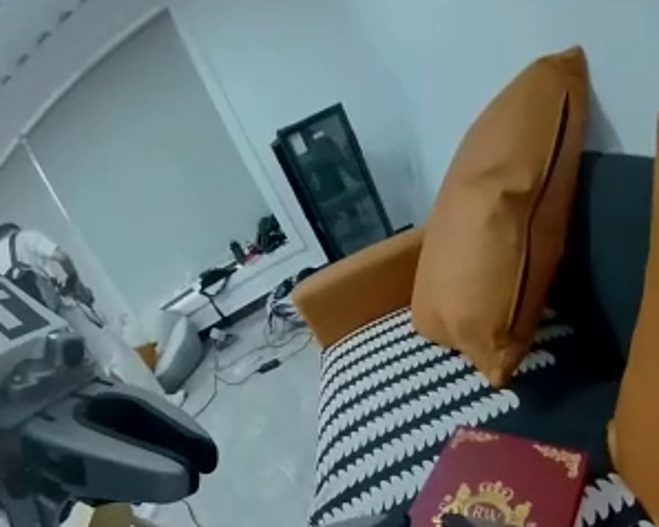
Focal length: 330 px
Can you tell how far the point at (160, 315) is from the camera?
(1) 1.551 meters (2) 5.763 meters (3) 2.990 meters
(3)

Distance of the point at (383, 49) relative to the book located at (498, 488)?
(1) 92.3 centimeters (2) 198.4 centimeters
(2)

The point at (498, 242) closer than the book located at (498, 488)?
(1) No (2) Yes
(1)

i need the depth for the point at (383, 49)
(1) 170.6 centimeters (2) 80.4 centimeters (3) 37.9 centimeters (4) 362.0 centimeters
(1)

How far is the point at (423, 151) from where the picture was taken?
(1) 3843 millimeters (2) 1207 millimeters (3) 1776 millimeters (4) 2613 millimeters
(3)

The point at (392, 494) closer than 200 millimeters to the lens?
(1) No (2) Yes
(1)

